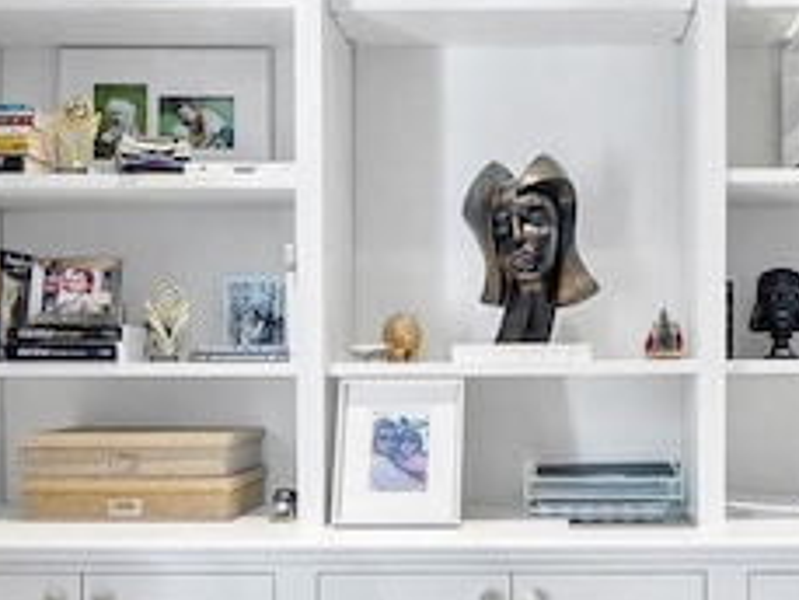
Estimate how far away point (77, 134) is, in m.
2.703
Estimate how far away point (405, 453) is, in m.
2.582
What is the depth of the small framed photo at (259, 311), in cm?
289.3
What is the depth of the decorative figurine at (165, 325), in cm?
273.2
